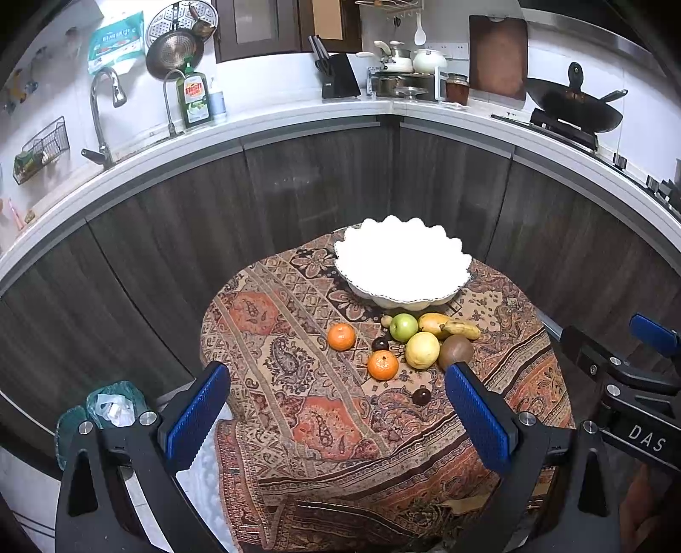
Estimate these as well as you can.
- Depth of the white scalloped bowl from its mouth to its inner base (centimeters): 5.8
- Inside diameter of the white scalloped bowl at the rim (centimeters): 26.5
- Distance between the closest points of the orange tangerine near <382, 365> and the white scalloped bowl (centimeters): 8.3
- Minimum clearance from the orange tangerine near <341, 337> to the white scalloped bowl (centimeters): 5.3
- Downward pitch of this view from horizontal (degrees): 41
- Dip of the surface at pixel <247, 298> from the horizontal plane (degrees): 0
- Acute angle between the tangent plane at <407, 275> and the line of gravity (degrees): 88
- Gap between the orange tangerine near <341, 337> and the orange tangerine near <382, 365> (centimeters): 4.4
